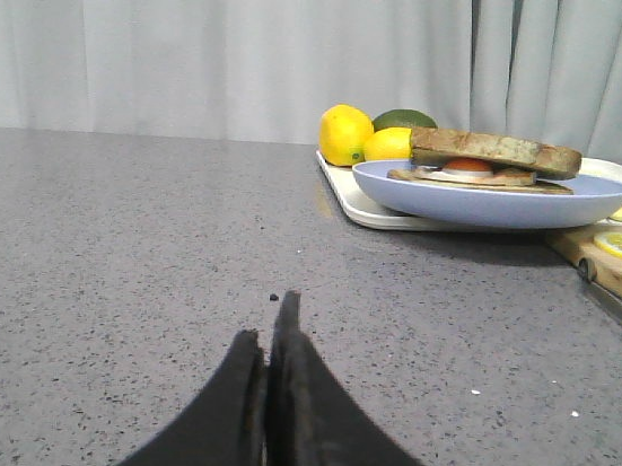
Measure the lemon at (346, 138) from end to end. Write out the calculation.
Physical size ≈ 7.3 cm
Opposite edges: (346, 105), (346, 165)
Size in pixels = 165 − 105 = 60 px
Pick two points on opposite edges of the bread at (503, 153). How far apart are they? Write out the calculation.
Physical size ≈ 13.5 cm
Opposite edges: (411, 143), (580, 163)
Size in pixels = √((580 − 411)² + (163 − 143)²) = 170 px
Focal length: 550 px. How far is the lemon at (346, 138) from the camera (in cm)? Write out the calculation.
Depth = focal length × physical size ÷ size in pixels = 550 × 7.3 ÷ 60 = 66.9 cm
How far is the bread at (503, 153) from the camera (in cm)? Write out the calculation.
Depth = focal length × physical size ÷ size in pixels = 550 × 13.5 ÷ 170 = 43.7 cm
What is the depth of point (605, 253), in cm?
39.8
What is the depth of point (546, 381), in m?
0.278
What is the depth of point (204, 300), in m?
0.336
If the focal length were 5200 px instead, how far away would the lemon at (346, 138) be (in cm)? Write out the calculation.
Depth = focal length × physical size ÷ size in pixels = 5200 × 7.3 ÷ 60 = 632.7 cm
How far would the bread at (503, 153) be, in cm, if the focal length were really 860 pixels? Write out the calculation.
Depth = focal length × physical size ÷ size in pixels = 860 × 13.5 ÷ 170 = 68.3 cm
